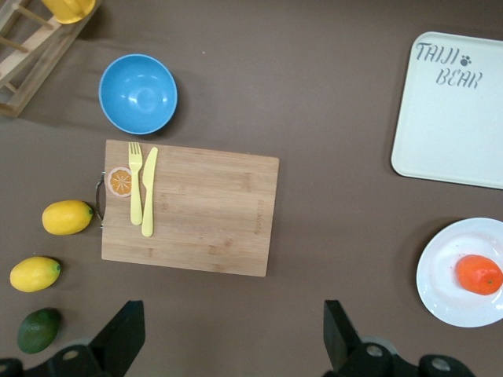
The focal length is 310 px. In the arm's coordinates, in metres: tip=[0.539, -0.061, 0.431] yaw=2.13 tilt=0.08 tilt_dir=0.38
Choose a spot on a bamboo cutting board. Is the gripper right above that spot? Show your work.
Bamboo cutting board: pixel (214, 195)
Where the gripper would land: (251, 187)
Gap right in the picture ≈ -0.072 m
Gap up in the picture ≈ -0.014 m
Picture right, in the arm's axes = (cos(yaw), sin(yaw)) = (cos(2.13), sin(2.13)) = (-0.531, 0.848)
Picture up, in the arm's axes = (-sin(yaw), cos(yaw)) = (-0.848, -0.531)
Move = gap right × picture right + gap up × picture up = -0.072 × (-0.531, 0.848) + (-0.014) × (-0.848, -0.531) = (0.050, -0.054) m
Goal = tip + move = (0.539, -0.061) + (0.050, -0.054) = (0.589, -0.115) m
Distance to move = √(0.050² + (-0.054)²) = 0.074 m
Lined up (within 0.02 m)? 0.074 ≥ 0.02, so no
